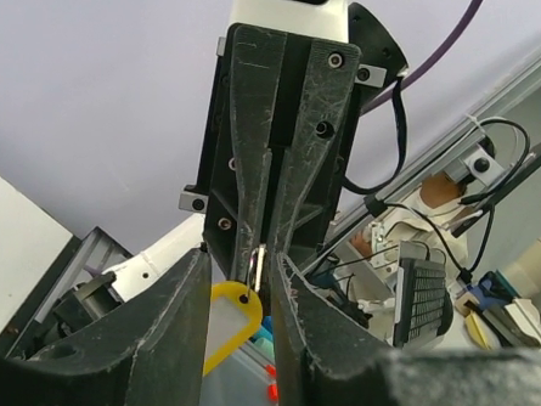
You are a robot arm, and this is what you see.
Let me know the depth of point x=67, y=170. around 79.7 centimeters
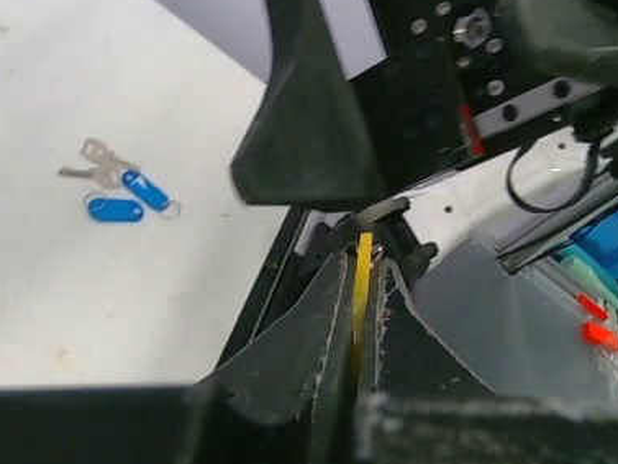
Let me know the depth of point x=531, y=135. around 22.0 centimeters
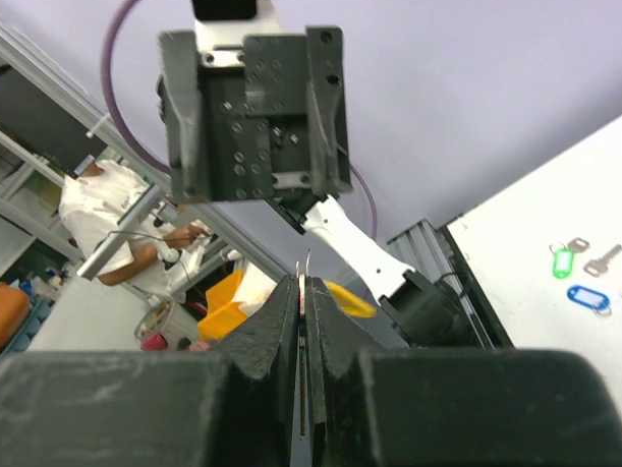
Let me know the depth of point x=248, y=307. around 92.9 centimeters
